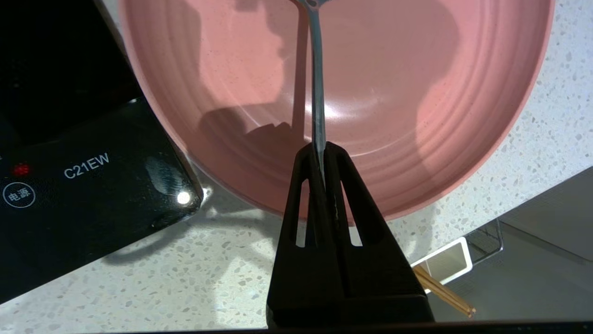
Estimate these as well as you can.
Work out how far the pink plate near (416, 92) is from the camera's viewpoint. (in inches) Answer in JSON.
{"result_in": 6.5}

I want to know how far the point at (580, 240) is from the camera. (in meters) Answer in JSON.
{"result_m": 0.552}

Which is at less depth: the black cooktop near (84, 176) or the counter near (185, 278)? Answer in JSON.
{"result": "black cooktop"}

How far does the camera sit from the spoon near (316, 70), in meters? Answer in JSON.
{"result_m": 0.145}

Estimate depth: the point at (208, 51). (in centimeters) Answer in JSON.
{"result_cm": 13.9}

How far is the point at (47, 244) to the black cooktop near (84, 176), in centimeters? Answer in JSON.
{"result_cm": 3.8}

